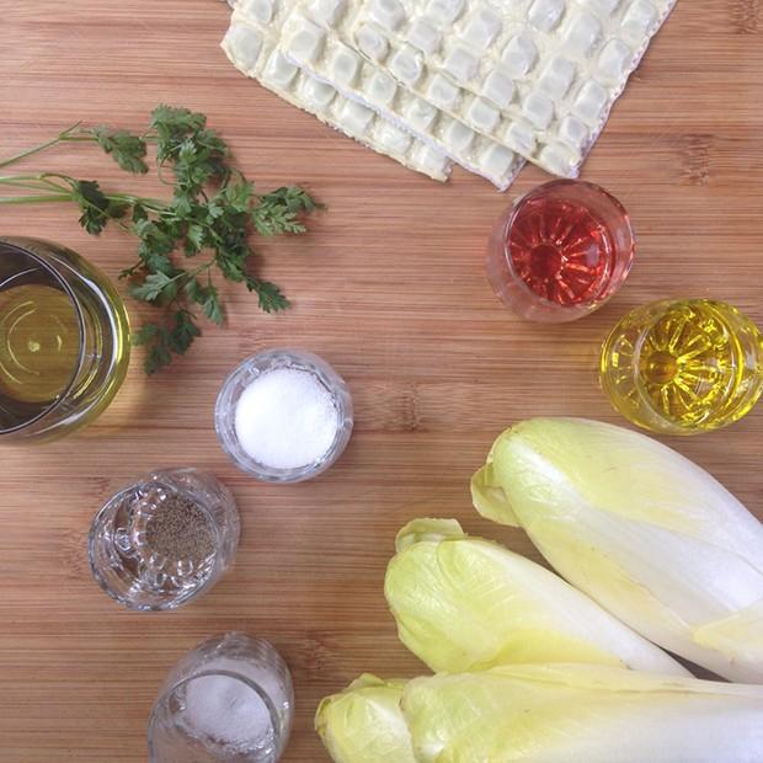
### What's the straight distance from the belgian endive at pixel x=497, y=608 over to the small glass cup at pixel x=165, y=542 in centimeters?
12.6 cm

### What's the straight distance from the red vinegar glass at pixel x=560, y=251 over to pixel x=89, y=302 in centimeters?
17.4 cm

### What's the straight distance from the bowl of salt at pixel x=283, y=416 over to pixel x=436, y=565 in centimeters?
7.8 cm

### What's the straight distance from pixel x=156, y=439 over to pixel x=281, y=319 in centimeters?
6.6 cm

### What's the camera depth reading for the bowl of salt at pixel x=283, y=416 in centimeters?
42.9 cm

### Depth to the belgian endive at pixel x=497, y=608, please. In centimeters, please.
40.4 cm

